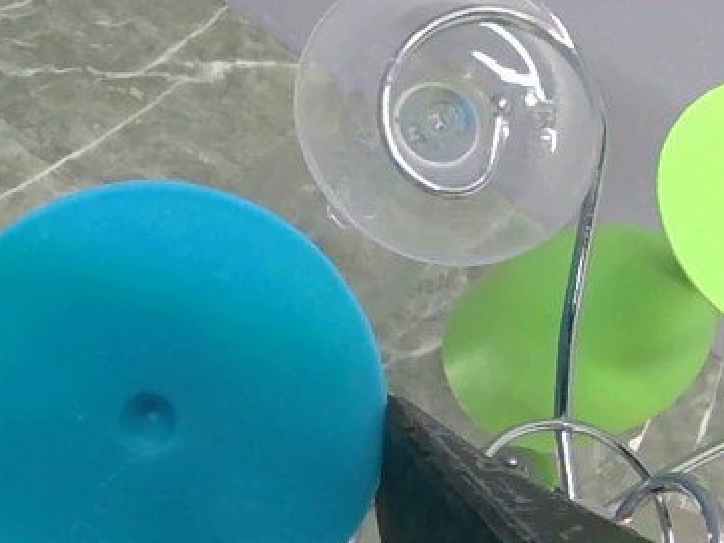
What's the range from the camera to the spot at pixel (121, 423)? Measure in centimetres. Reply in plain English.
From the lens, the spot at pixel (121, 423) is about 12.7 cm away.
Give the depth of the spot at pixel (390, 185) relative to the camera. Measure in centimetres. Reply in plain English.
The spot at pixel (390, 185) lies at roughly 19.0 cm from the camera.
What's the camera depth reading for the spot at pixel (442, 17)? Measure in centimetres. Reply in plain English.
The estimated depth of the spot at pixel (442, 17) from the camera is 20.1 cm.
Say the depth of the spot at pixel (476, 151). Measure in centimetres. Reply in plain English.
The scene depth at the spot at pixel (476, 151) is 19.8 cm.
